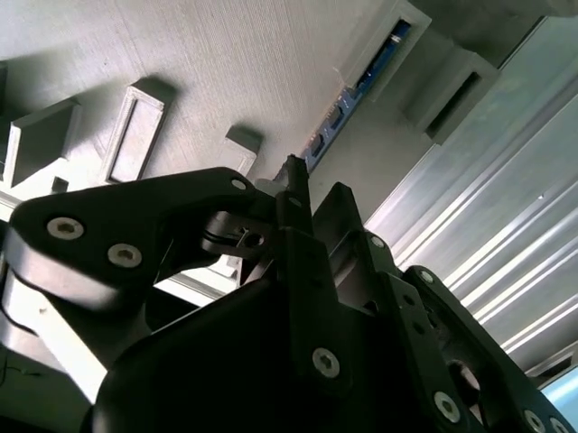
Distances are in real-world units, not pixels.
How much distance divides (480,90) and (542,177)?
0.271 ft

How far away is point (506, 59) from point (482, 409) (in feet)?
0.479

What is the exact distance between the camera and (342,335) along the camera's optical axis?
75mm

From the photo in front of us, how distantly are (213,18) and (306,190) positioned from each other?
0.085 metres

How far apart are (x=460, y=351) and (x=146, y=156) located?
158 millimetres

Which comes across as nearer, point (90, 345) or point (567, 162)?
point (90, 345)

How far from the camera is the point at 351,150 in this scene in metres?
0.181

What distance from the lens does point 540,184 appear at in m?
0.191

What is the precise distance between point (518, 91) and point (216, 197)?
0.501 ft

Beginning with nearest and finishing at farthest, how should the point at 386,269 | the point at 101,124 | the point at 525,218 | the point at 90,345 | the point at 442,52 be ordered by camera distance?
the point at 90,345 < the point at 386,269 < the point at 442,52 < the point at 101,124 < the point at 525,218

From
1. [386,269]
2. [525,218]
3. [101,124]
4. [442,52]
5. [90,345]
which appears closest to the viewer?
[90,345]

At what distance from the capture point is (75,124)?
178 millimetres

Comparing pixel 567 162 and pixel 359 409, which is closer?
pixel 359 409

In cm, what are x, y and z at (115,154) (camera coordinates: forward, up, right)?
(17.4, 2.9, -8.4)

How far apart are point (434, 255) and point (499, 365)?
0.132 m

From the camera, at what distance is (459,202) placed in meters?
0.199

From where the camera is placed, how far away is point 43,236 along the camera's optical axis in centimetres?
6.8

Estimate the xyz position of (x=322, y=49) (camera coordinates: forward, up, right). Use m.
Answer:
(0.156, 0.072, 0.015)

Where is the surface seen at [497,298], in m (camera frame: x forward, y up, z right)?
(0.236, -0.056, 0.139)

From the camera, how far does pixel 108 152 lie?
172mm

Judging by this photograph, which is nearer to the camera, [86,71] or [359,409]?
[359,409]

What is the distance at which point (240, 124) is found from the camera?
17.5cm

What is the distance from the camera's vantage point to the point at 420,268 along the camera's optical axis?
0.127 meters
